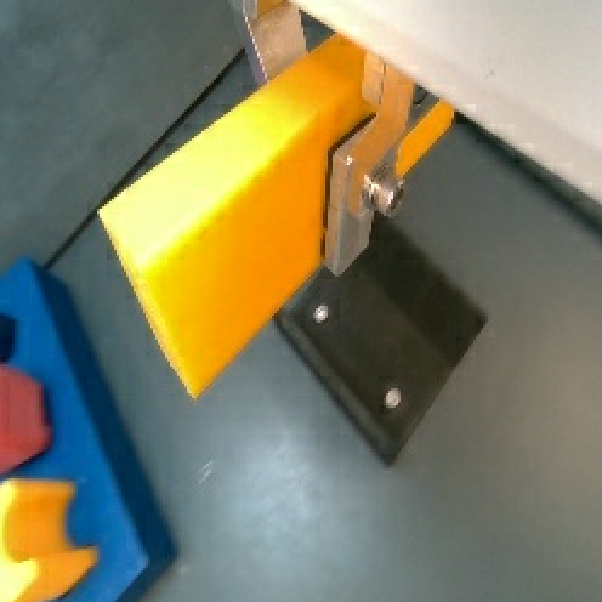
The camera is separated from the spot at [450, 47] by 2.7 in.
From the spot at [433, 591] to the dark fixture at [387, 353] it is 5.0 in.
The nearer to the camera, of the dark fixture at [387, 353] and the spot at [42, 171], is the dark fixture at [387, 353].
